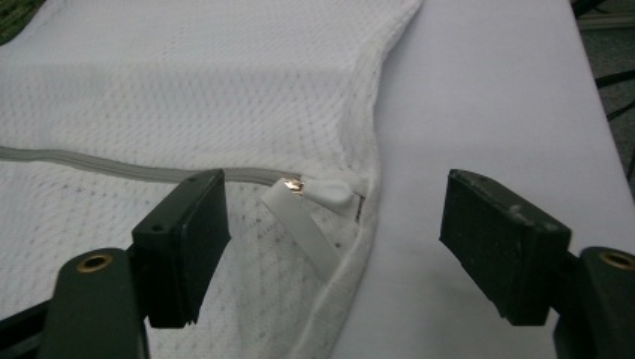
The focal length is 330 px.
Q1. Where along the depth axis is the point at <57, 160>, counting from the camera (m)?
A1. 0.195 m.

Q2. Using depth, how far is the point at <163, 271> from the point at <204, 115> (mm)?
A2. 139 mm.

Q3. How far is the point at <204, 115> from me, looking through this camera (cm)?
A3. 18.9 cm.

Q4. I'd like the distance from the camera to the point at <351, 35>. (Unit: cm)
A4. 20.5 cm.

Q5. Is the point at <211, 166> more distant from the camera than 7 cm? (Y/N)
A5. Y.

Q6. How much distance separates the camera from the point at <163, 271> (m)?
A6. 0.066 m.

